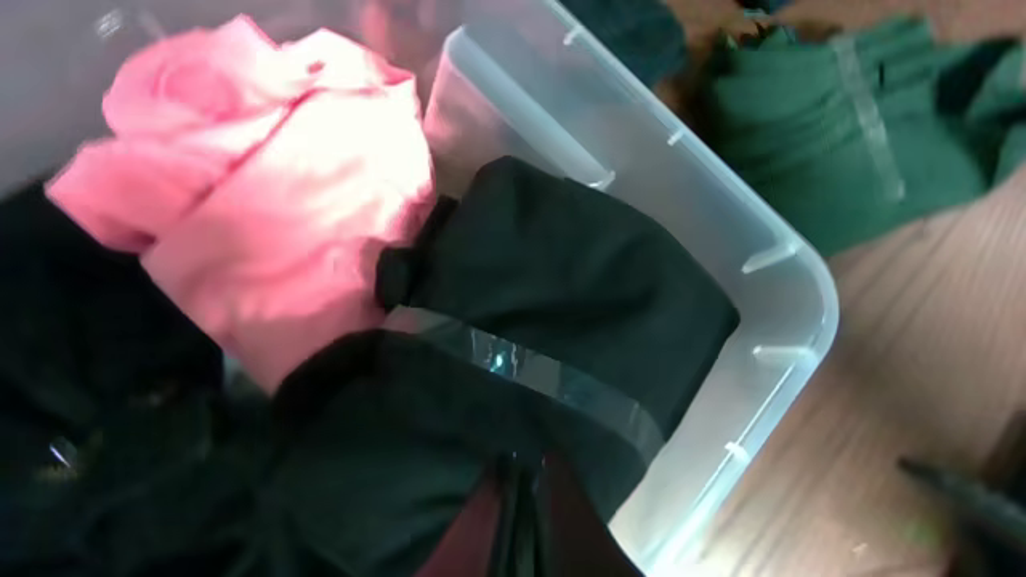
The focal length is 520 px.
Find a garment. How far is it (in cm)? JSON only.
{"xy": [254, 181], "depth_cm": 20.7}
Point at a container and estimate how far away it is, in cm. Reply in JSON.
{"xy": [533, 96], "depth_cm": 20.4}
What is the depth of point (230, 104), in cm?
20.8
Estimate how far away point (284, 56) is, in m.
0.22
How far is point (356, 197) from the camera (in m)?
0.22
